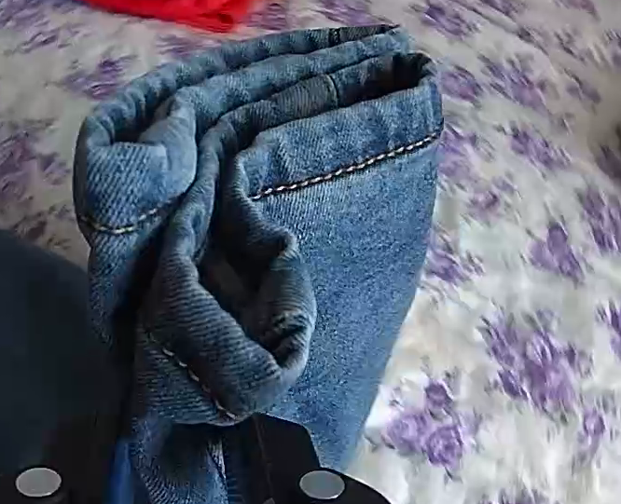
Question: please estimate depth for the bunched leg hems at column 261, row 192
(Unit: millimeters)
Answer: 102mm.

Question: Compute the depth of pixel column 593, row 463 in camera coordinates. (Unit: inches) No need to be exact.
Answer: 10in.

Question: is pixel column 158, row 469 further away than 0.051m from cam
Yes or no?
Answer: Yes.

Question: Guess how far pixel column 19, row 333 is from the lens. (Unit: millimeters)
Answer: 204mm.

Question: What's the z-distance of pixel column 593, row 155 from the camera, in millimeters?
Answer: 429mm.

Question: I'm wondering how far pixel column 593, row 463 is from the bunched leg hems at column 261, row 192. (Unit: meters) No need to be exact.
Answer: 0.26m.

